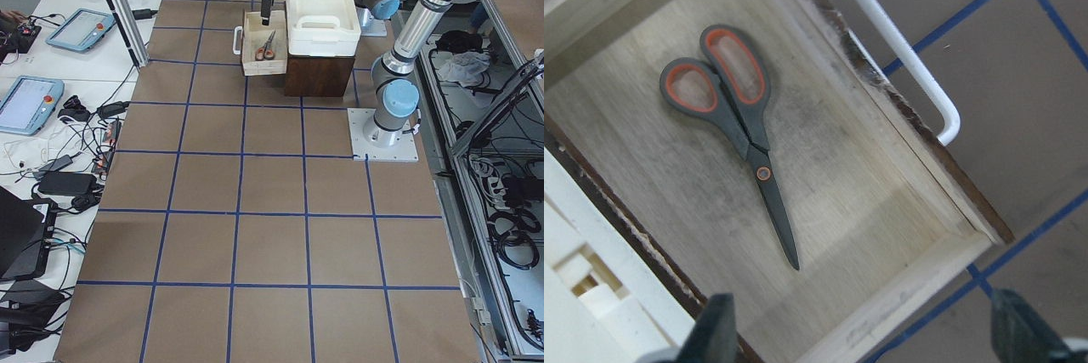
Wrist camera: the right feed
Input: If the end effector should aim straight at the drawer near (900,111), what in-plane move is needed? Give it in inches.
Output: right by 1.3, up by 2.7
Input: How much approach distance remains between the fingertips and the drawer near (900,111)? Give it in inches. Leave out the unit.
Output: 4.9
